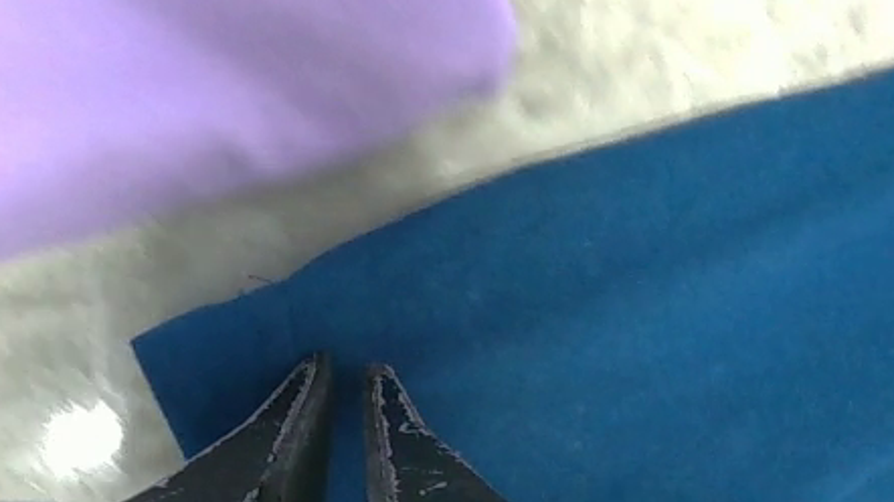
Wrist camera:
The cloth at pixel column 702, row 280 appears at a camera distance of 16.7 centimetres.
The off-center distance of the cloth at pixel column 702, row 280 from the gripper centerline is 7.5 centimetres right.
